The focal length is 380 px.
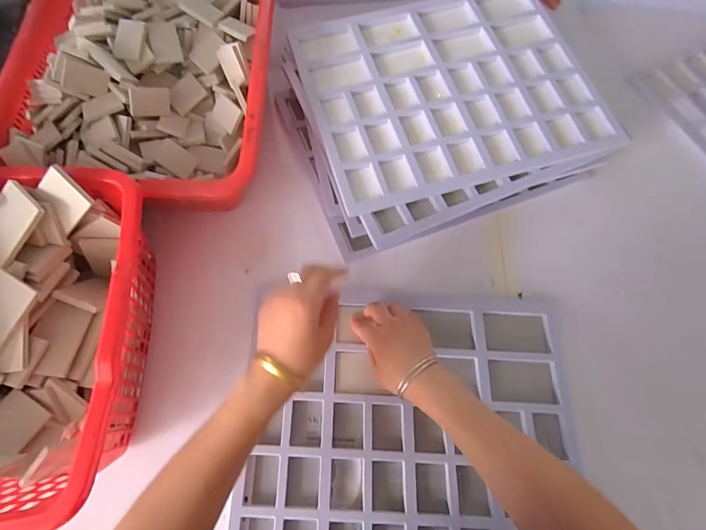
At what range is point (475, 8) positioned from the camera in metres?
0.628

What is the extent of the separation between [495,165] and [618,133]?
19.1 cm

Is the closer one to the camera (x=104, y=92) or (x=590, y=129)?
(x=104, y=92)

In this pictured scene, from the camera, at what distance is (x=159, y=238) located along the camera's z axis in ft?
1.780

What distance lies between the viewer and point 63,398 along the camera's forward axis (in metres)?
0.412

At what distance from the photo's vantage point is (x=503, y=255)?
59.0 centimetres

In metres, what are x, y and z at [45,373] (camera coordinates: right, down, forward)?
(-0.350, 0.123, 0.404)

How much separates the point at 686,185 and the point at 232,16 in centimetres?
83.4

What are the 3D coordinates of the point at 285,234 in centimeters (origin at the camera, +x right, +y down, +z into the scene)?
(-10.6, -4.8, 57.4)

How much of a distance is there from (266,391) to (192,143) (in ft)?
1.286

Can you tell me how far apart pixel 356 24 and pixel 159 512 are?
69.2 cm

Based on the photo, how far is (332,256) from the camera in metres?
0.561

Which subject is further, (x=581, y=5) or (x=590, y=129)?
(x=581, y=5)

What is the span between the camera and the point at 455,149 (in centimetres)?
55.7

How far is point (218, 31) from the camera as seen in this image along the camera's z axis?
1.763ft

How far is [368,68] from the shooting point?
582 millimetres

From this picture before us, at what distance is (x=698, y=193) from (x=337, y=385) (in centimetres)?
71.9

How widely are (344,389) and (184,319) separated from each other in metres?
0.245

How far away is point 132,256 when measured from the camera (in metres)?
0.383

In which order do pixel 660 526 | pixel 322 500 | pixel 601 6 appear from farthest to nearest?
pixel 601 6
pixel 660 526
pixel 322 500

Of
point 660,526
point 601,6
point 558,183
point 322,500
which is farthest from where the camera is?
point 601,6

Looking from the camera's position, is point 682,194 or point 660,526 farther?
point 682,194

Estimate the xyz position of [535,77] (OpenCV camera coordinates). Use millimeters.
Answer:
(284, -294, 606)
